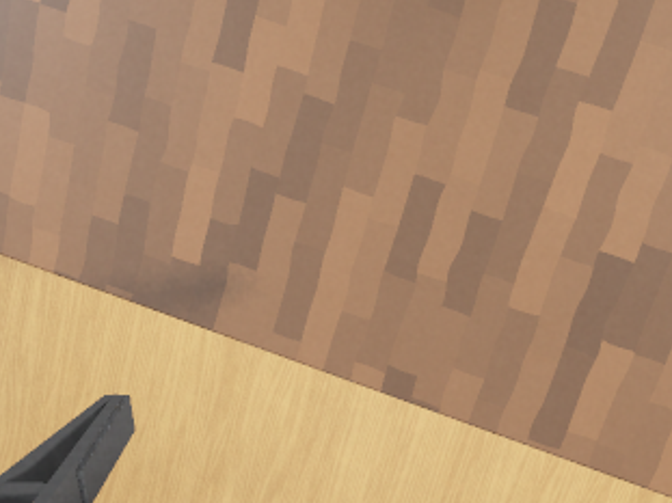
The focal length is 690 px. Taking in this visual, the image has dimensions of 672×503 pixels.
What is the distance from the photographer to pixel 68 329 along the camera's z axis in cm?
129.7

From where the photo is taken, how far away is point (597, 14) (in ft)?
0.614

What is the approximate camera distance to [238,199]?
0.238m

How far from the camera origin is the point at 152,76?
0.233 m

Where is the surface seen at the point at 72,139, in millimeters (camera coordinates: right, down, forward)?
(-90, -40, 249)

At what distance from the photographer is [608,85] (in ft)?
0.632

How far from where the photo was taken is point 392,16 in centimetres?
20.4

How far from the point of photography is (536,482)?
3.738ft

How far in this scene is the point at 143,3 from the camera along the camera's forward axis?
0.226 metres

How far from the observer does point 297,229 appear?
0.236 metres
